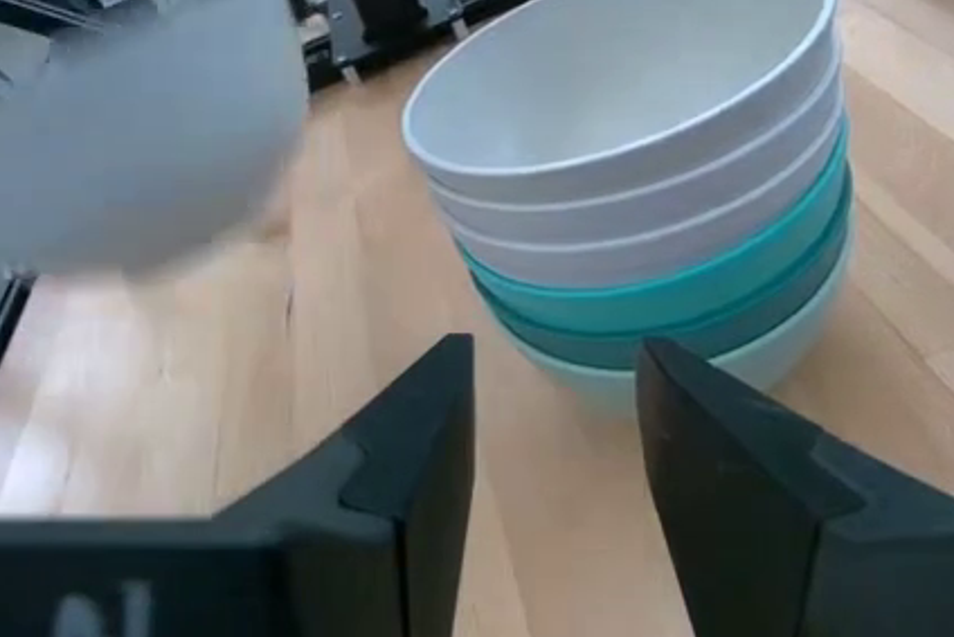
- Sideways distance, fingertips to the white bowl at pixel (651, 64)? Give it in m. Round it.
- Right by 0.05 m
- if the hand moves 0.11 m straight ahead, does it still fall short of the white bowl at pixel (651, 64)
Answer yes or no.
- Yes
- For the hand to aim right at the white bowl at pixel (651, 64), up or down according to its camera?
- Up
